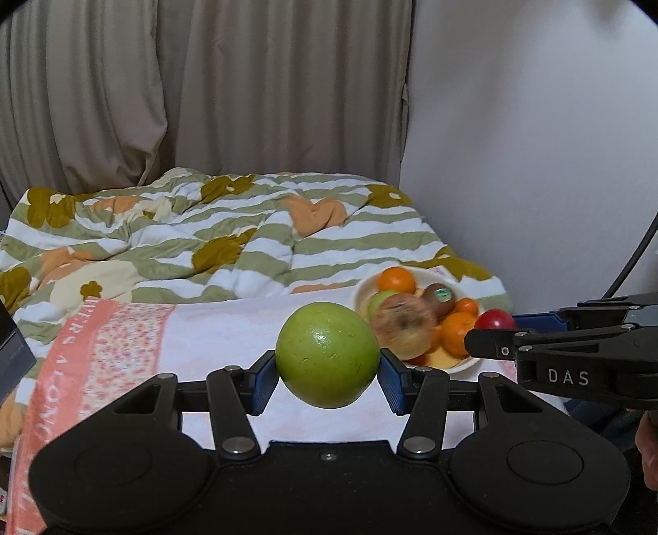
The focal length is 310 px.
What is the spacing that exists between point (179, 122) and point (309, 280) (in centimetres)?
99.4

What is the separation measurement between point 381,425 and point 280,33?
55.85 inches

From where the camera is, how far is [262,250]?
0.776 m

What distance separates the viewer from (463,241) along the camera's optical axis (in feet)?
3.547

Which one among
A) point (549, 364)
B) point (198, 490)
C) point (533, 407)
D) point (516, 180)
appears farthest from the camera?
point (516, 180)

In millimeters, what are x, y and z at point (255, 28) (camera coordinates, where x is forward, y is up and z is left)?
(932, 1100, 318)

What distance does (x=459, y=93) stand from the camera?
90.4 cm

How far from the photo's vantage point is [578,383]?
0.092m

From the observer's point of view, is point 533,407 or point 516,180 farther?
point 516,180

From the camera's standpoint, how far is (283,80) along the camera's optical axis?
1.119 meters

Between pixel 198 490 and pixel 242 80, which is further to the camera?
pixel 242 80

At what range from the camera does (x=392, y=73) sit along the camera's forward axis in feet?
3.822

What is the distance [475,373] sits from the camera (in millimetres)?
367

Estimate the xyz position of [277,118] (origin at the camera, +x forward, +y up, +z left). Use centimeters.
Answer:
(125.2, 77.5, 24.2)

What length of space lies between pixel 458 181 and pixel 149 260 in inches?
42.57

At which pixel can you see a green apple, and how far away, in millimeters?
(326, 355), 124 millimeters

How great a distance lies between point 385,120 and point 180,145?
984 mm

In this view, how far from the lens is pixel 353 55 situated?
1118 millimetres

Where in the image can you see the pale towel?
(229, 330)
